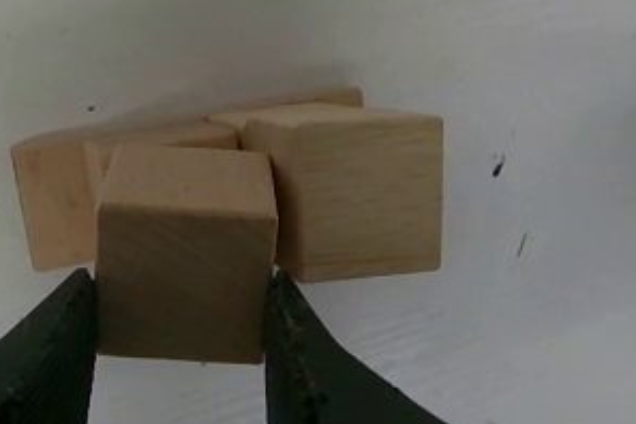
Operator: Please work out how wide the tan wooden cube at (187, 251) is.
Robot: Approx. 1 inch.
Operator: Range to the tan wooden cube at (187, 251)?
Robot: Approx. 6 inches.
